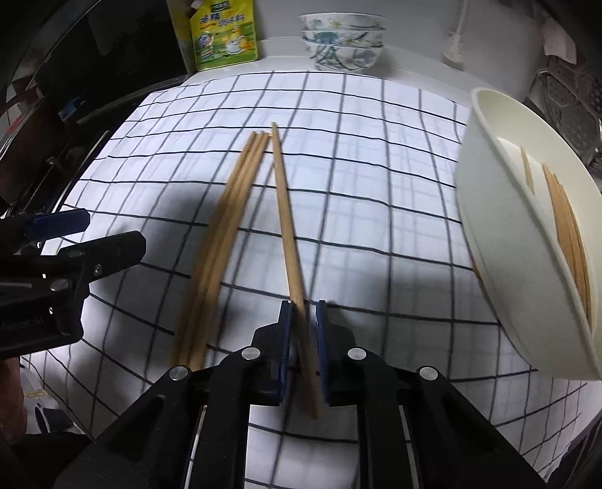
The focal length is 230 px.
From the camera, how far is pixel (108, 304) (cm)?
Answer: 13.1 cm.
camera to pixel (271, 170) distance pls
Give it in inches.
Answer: 6.9 in.
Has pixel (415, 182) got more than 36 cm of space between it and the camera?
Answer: No.
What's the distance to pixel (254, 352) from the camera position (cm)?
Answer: 7.9 cm.
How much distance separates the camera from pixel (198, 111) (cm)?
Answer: 22.5 cm.
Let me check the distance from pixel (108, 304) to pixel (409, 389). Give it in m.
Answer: 0.201 m.
